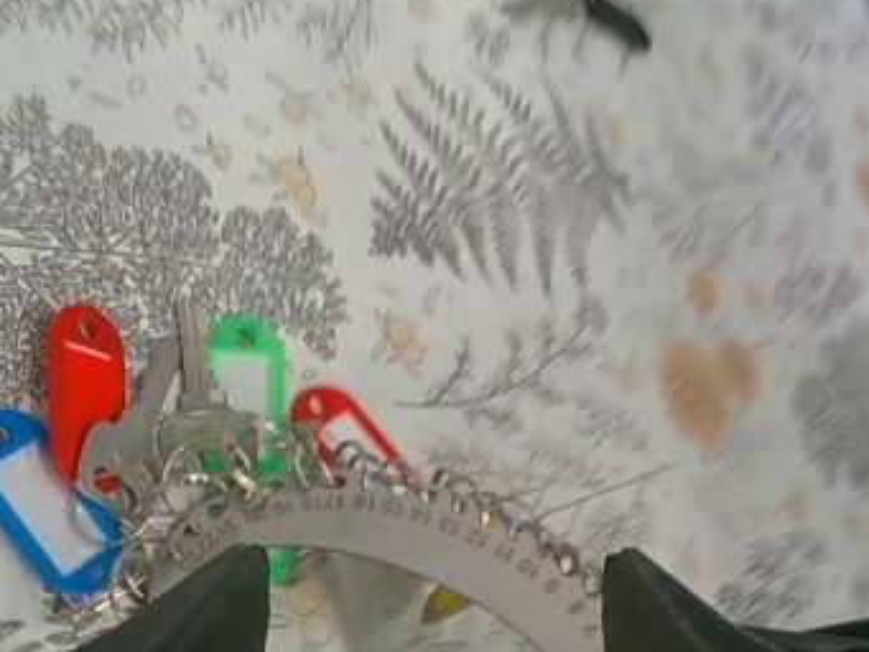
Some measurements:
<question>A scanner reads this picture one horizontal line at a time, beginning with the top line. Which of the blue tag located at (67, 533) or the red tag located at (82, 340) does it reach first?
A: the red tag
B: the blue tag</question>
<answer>A</answer>
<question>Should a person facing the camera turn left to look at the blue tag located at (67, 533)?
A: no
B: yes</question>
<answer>A</answer>
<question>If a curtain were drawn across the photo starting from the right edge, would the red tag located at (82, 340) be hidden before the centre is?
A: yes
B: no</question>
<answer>B</answer>
